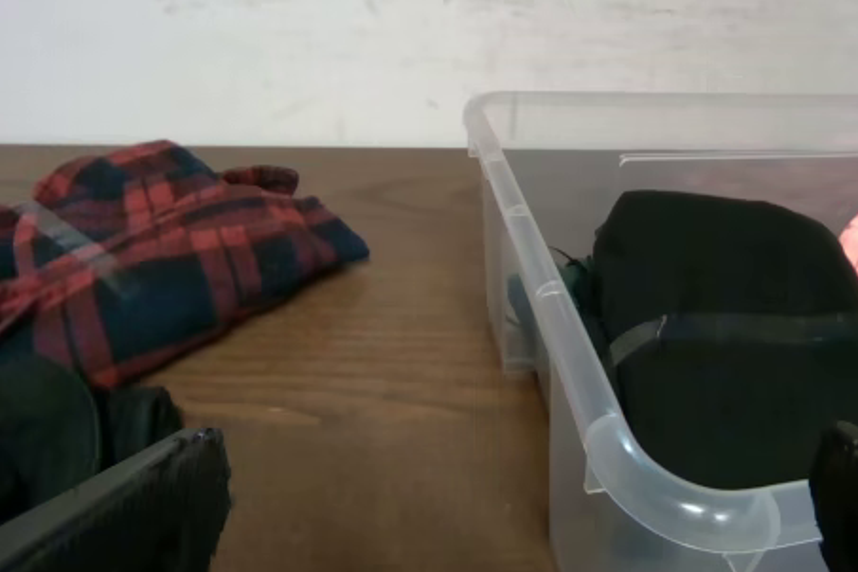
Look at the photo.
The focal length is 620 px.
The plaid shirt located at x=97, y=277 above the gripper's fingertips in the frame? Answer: Yes.
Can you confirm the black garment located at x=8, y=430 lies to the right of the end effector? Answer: no
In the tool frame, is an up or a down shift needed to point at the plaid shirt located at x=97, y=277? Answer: The gripper should go down.
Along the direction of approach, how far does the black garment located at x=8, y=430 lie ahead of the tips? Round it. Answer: About 0.11 meters along the axis.
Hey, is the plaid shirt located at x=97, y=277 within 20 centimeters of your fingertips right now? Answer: no
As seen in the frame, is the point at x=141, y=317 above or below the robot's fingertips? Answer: The point at x=141, y=317 appears above the robot's fingertips in the frame.
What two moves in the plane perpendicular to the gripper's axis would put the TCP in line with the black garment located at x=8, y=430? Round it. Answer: Move 0.20 meters left and 0.10 meters down.
